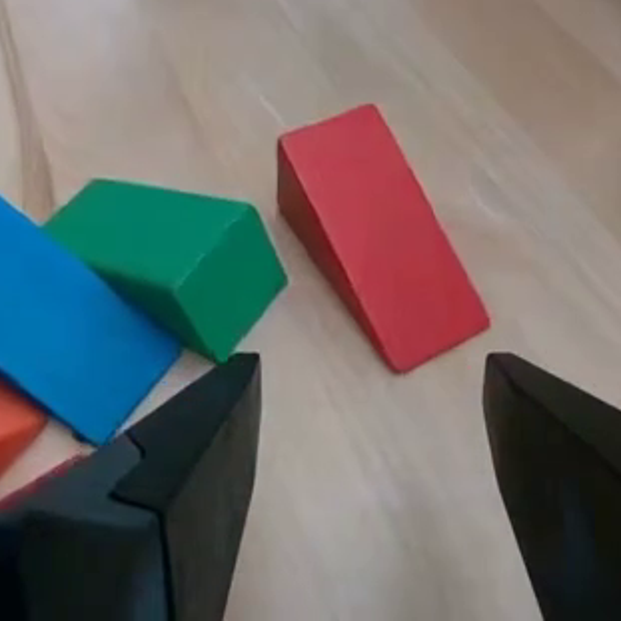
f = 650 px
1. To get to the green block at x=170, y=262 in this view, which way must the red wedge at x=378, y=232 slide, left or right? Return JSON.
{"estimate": "left"}
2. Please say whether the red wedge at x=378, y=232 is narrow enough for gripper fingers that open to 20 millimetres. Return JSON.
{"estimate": false}
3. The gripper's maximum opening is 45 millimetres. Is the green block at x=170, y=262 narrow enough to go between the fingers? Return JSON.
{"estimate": true}
